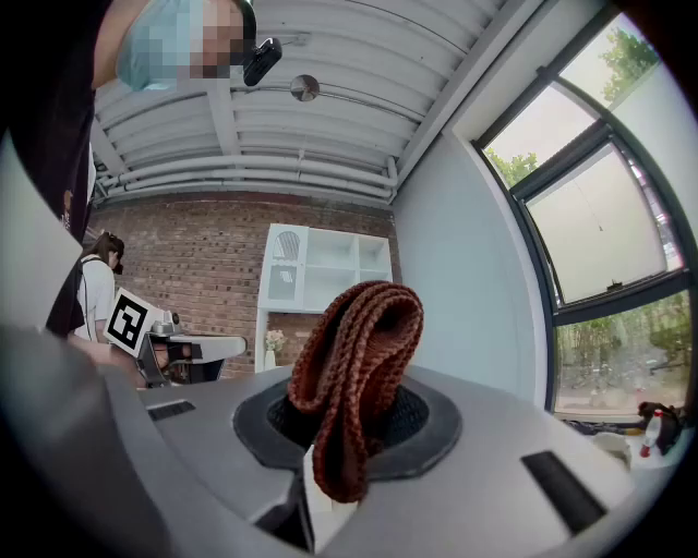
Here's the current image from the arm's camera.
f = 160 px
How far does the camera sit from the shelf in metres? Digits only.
1.46
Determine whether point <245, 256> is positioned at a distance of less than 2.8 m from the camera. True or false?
True.
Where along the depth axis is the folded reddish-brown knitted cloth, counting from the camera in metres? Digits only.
0.06
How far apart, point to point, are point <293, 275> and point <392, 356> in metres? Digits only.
1.15
